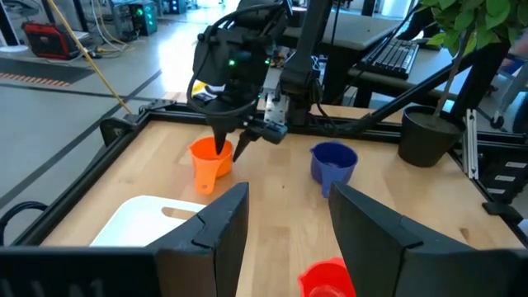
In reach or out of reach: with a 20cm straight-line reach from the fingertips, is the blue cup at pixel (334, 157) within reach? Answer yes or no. No
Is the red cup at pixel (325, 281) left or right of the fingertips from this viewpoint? Right
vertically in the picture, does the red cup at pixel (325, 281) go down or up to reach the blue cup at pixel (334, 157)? Up
